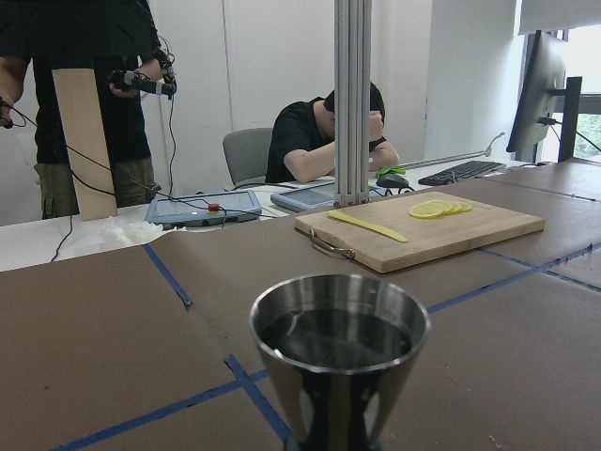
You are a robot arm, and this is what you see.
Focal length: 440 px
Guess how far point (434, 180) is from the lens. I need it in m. 1.445 m
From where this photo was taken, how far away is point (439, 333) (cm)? 42.3 cm
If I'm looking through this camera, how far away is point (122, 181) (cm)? 155.9 cm
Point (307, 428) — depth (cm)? 19.1 cm
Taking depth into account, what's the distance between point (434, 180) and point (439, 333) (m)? 1.098 m
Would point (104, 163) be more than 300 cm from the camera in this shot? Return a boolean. false
